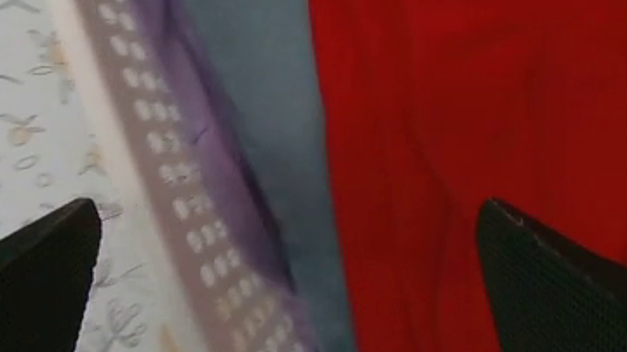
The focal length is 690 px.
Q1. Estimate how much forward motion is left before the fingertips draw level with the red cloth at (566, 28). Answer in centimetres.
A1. 7 centimetres

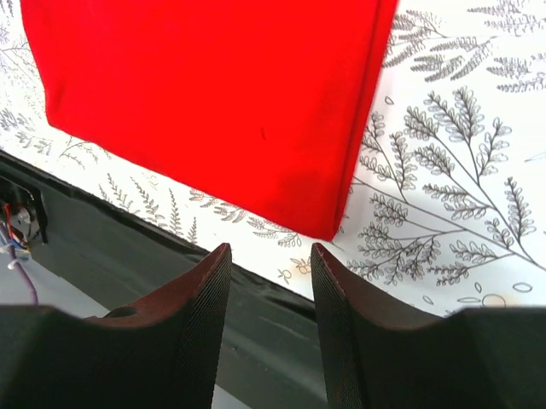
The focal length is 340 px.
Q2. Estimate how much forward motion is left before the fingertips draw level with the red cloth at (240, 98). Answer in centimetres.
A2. 7 centimetres

